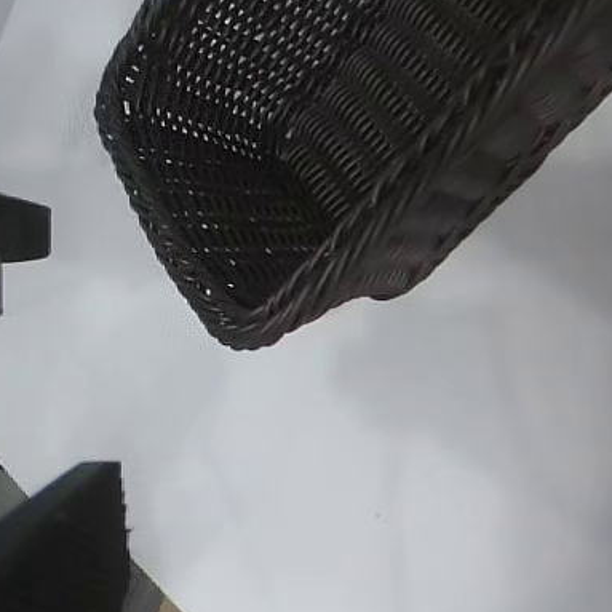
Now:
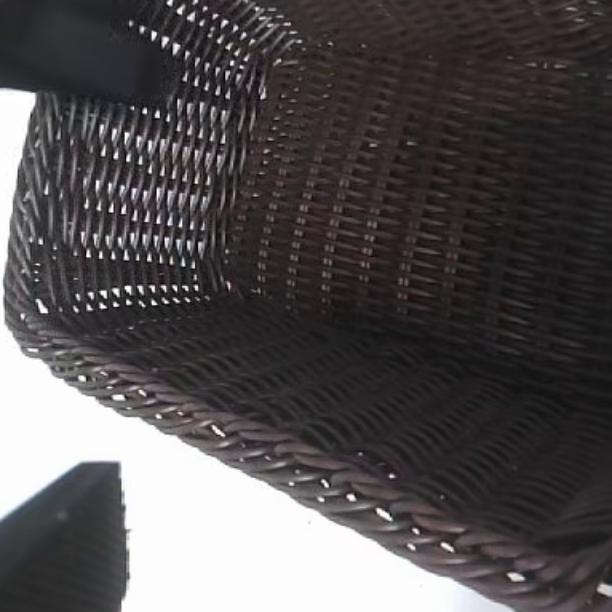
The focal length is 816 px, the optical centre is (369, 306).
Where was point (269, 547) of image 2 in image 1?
[335, 535]
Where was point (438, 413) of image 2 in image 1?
moved
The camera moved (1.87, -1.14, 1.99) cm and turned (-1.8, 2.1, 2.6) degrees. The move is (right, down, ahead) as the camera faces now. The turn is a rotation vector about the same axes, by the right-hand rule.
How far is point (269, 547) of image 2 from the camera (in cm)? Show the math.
Match in image 1: (335, 535)
Lens distortion: small
With the camera's turn undone = (335, 535) rotated by (1.8, -2.1, -2.6) degrees = (315, 510)
Disparity in x = 315 - 269 = 46 px
Pixels from centre = 315 - 369 = -54 px
Depth = (focal length × move right - pixels from centre × move ahead) / disparity = (816 × 1.87 - (-54) × 1.99) / 46 = (1525.92 - (-107.46)) / 46 = 1633.38 / 46 = 35.5 cm
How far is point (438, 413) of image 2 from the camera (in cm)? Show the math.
Match in image 1: it moved, so can't triangulate
Depth by eye ≈ 25.8 cm
